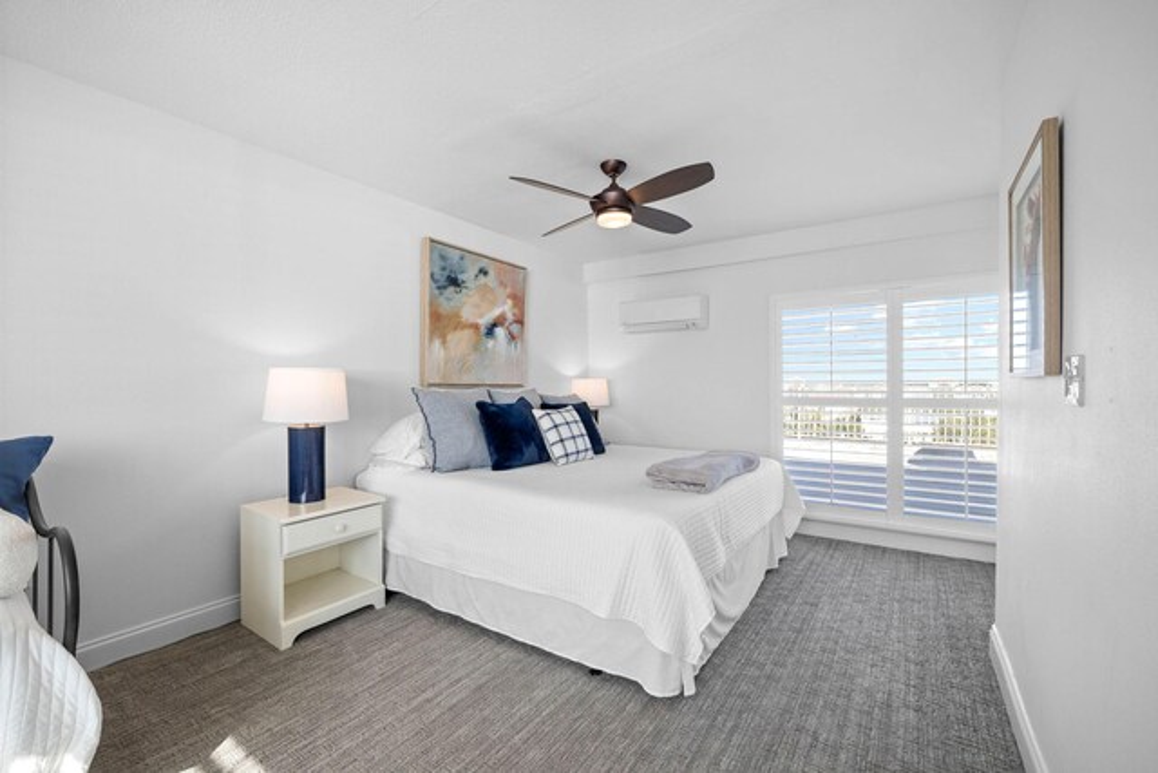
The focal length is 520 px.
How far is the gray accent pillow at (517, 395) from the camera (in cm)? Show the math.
Endpoints: (488, 392), (541, 398)
Real size ≈ 38.6 cm
Size in pixels = √((541 - 488)² + (398 - 392)²) = 53 px
Distance from the camera = focal length · real size / size in pixels = 520 · 38.6 / 53 = 378.7 cm
